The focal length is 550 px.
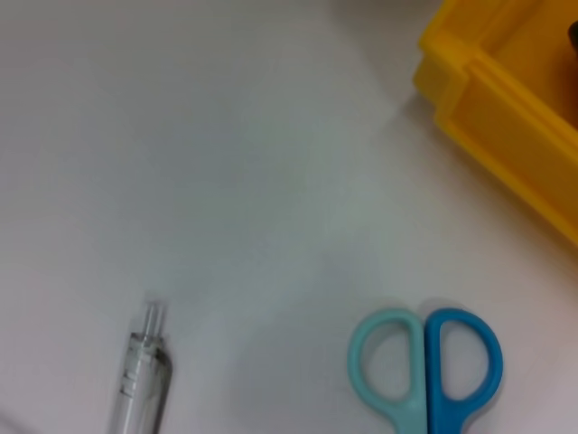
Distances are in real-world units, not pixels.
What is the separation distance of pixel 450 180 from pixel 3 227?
161mm

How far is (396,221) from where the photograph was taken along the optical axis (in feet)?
0.649

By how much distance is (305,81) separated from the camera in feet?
0.678

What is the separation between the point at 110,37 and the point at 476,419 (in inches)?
7.49

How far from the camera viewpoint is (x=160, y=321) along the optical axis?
190 mm

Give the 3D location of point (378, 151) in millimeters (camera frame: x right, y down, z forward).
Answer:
(31, -25, 202)

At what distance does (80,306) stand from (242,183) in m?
0.071

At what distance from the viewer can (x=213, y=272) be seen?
0.635ft

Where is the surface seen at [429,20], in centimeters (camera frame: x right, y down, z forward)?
(5.2, -7.6, 21.2)

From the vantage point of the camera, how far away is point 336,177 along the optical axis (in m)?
0.200

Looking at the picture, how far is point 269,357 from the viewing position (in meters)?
0.189

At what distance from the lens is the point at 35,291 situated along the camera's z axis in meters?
0.191

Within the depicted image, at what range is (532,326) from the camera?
192 mm

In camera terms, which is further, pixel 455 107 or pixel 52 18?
pixel 52 18

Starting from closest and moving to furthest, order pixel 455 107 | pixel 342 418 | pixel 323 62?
pixel 455 107 < pixel 342 418 < pixel 323 62

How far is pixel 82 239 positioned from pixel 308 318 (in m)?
0.085

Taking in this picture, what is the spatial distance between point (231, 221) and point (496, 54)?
0.382 feet

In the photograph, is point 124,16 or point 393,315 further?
point 124,16

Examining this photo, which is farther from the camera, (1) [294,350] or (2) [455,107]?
(1) [294,350]

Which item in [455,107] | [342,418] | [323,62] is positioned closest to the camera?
[455,107]

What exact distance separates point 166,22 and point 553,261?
168 mm

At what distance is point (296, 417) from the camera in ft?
0.608

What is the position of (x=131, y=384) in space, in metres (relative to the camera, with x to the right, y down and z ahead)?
(-0.053, 0.054, 0.180)
